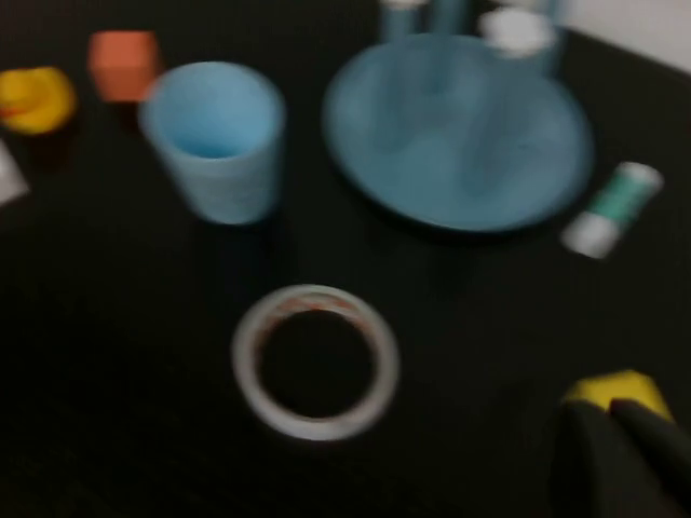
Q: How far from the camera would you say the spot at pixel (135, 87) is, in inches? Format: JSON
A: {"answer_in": 20.4}
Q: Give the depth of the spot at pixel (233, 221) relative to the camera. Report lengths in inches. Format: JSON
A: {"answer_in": 18.8}
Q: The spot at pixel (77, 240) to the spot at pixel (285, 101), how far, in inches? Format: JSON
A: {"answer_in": 7.9}
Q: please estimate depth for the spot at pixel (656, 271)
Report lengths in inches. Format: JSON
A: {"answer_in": 18.8}
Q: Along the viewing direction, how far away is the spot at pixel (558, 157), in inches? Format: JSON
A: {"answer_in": 20.5}
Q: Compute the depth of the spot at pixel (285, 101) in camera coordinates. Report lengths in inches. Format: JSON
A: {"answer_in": 21.4}
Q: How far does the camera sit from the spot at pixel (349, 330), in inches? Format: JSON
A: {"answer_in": 17.4}
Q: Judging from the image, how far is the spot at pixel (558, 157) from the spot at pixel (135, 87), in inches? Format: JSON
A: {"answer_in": 13.4}
